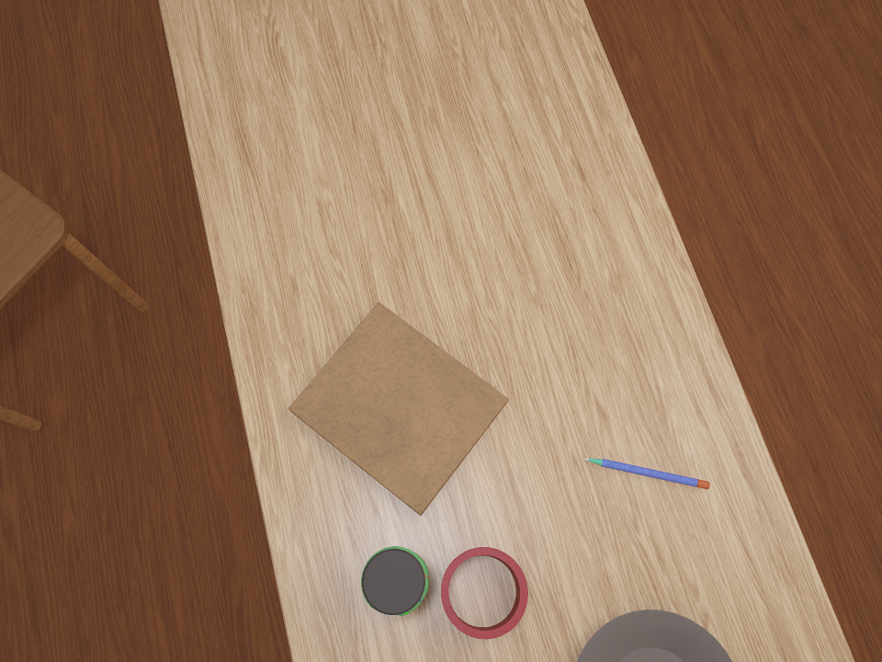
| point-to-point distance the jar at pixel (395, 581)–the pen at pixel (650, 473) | 33.4 cm |
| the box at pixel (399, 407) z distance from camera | 88.1 cm |
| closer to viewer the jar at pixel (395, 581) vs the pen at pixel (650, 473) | the jar |
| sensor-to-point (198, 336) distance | 189.6 cm |
